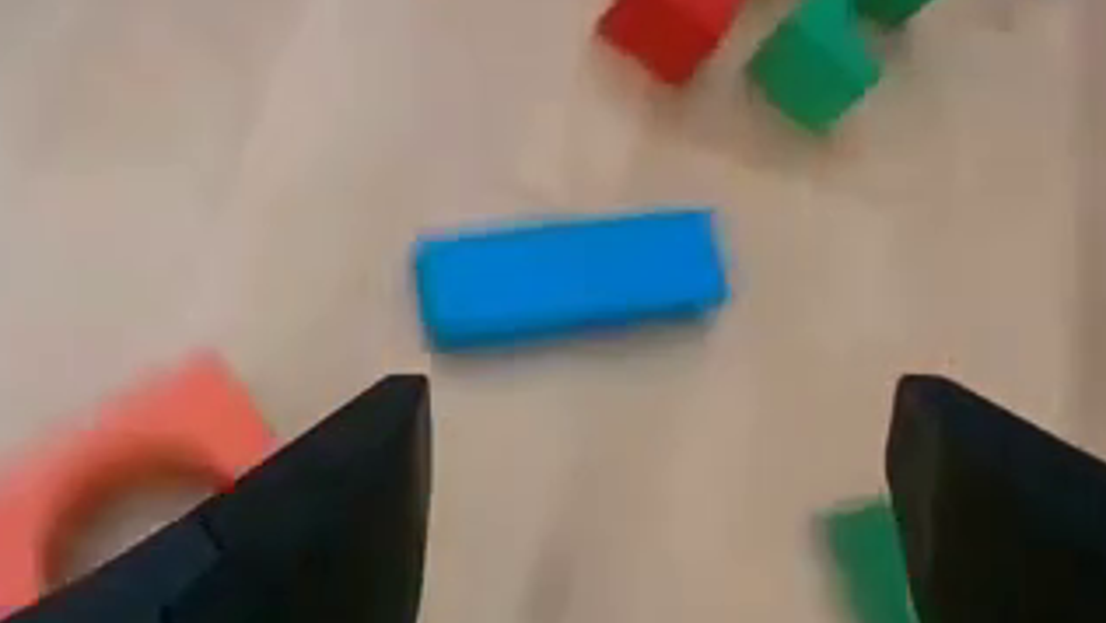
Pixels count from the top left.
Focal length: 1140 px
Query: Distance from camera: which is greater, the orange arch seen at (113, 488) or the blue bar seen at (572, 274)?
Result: blue bar
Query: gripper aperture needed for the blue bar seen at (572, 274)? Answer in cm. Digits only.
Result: 2.7
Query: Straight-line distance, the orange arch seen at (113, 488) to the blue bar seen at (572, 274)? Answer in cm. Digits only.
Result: 11.1
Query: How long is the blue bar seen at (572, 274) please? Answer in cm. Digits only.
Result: 7.7
